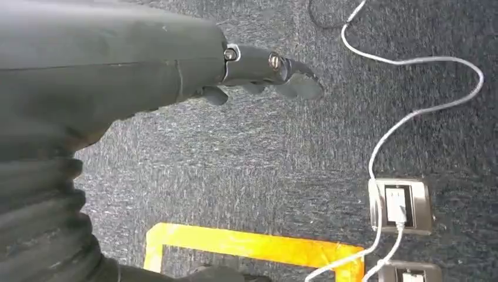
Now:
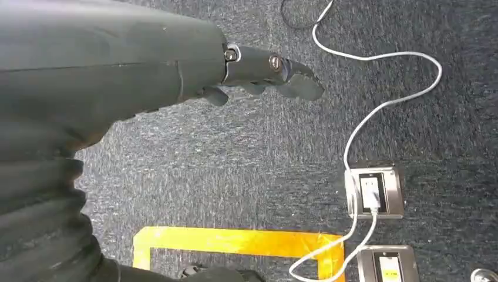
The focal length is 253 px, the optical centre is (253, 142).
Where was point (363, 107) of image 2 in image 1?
[392, 114]
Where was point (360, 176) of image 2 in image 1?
[386, 187]
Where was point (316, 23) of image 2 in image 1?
[346, 23]
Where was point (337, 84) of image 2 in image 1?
[365, 88]
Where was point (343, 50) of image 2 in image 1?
[374, 53]
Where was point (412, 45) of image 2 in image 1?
[451, 50]
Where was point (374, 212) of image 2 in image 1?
[400, 227]
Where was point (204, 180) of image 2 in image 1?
[220, 179]
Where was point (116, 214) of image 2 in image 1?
[130, 208]
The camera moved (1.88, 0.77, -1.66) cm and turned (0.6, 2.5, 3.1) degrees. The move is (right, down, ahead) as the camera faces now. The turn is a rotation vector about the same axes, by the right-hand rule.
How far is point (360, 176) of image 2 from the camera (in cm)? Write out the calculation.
In image 1: (386, 187)
Lens distortion: small
Without the rotation = (386, 187) rotated by (-0.6, -2.5, -3.1) degrees = (375, 182)
Disparity in x = 375 - 360 = 15 px
Pixels from centre = 375 - 253 = 122 px
Depth = (focal length * move right - pixels from centre * move ahead) / disparity = (253 * 1.88 - 122 * (-1.66)) / 15 = (475.64 - (-202.52)) / 15 = 678.16 / 15 = 45.2 cm
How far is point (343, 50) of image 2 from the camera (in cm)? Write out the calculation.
In image 1: (374, 53)
Lens distortion: small
Without the rotation = (374, 53) rotated by (-0.6, -2.5, -3.1) degrees = (356, 52)
Disparity in x = 356 - 343 = 13 px
Pixels from centre = 356 - 253 = 103 px
Depth = (focal length * move right - pixels from centre * move ahead) / disparity = (253 * 1.88 - 103 * (-1.66)) / 13 = (475.64 - (-170.98)) / 13 = 646.62 / 13 = 49.7 cm
